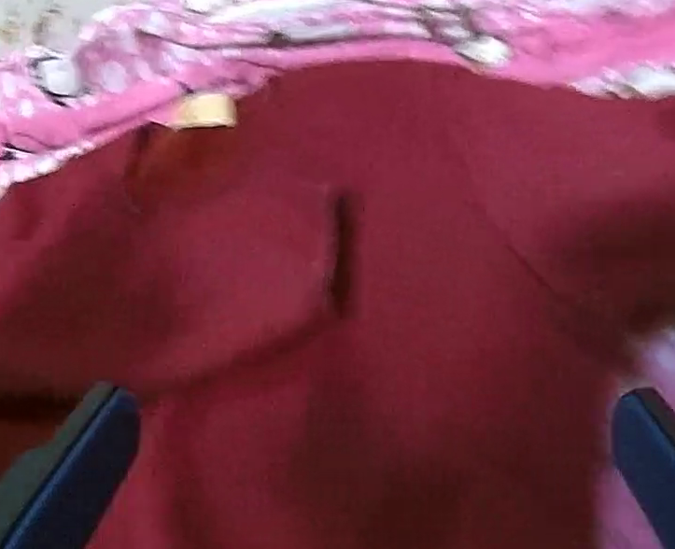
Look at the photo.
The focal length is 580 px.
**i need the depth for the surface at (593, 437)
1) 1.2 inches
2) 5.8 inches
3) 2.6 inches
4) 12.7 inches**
2) 5.8 inches

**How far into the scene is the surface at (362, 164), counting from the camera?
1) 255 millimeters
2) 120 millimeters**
1) 255 millimeters

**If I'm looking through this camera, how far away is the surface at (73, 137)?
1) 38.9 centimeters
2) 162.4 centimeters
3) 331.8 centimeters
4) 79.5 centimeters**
1) 38.9 centimeters

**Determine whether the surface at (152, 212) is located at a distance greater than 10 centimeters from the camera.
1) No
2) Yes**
2) Yes

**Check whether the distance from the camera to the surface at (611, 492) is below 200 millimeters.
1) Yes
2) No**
1) Yes

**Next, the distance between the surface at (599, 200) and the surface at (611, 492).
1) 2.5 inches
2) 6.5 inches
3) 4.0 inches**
3) 4.0 inches

